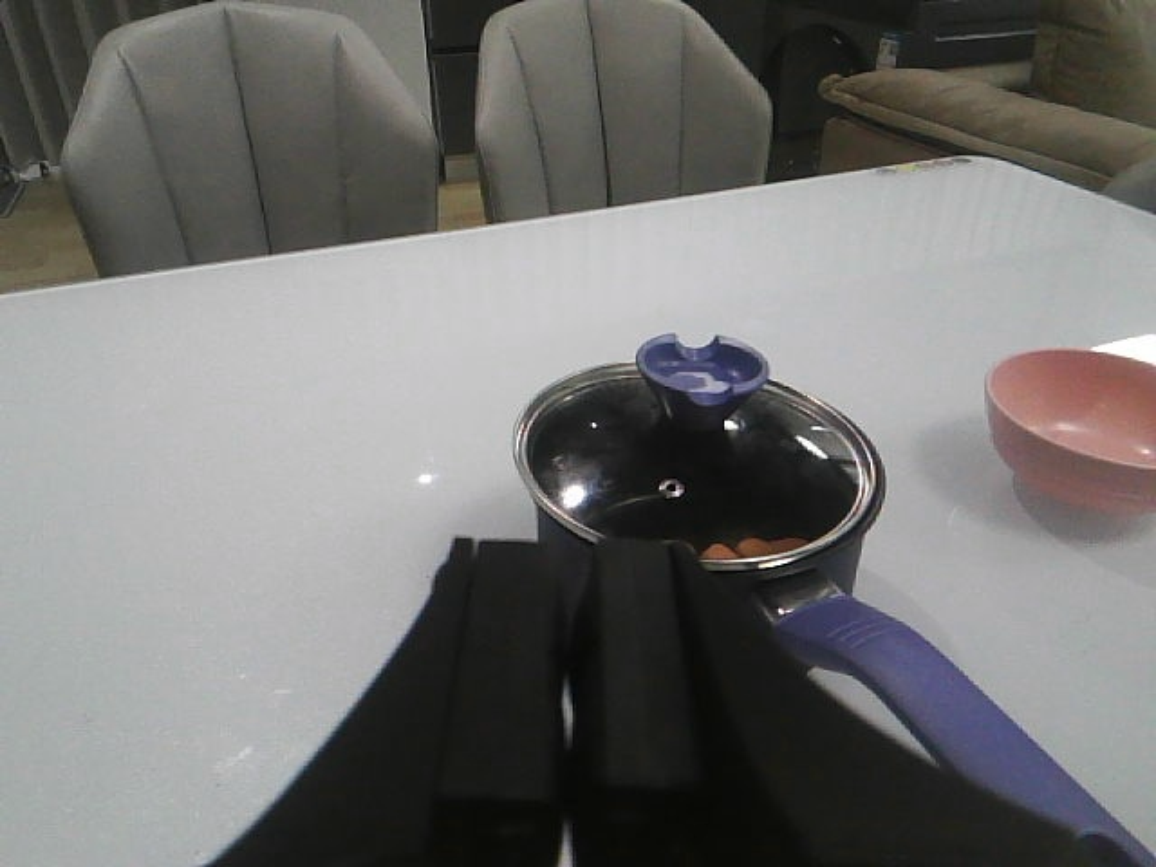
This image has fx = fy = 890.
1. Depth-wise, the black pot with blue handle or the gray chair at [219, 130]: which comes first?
the black pot with blue handle
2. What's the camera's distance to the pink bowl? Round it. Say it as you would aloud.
fifty-seven centimetres
